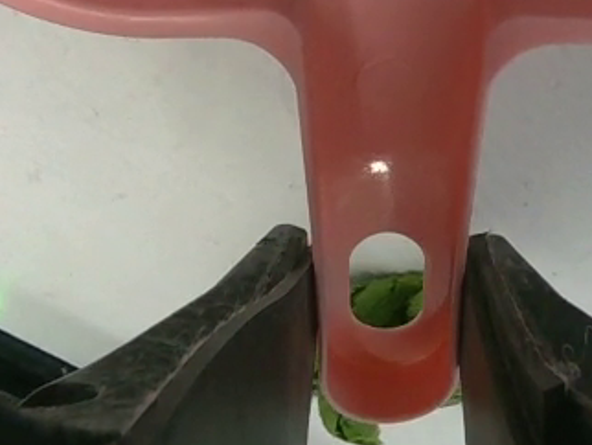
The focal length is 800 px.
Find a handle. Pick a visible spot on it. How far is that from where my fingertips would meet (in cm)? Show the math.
Where the fingertips would meet: at (386, 245), depth ≈ 14.9 cm
Handle: at (394, 24), depth ≈ 10.3 cm
Ahead = object depth - fingertip depth = 10.3 - 14.9 = -4.6 cm
Right of the fingertips ≈ 0.2 cm
Down from the fingertips ≈ -3.4 cm
Total distance = sqrt(ahead^2 + right^2 + down^2) = sqrt((-4.6)^2 + 0.2^2 + (-3.4)^2) = 5.7 cm
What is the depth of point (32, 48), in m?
0.148
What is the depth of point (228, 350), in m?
0.086
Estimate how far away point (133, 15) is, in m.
0.102
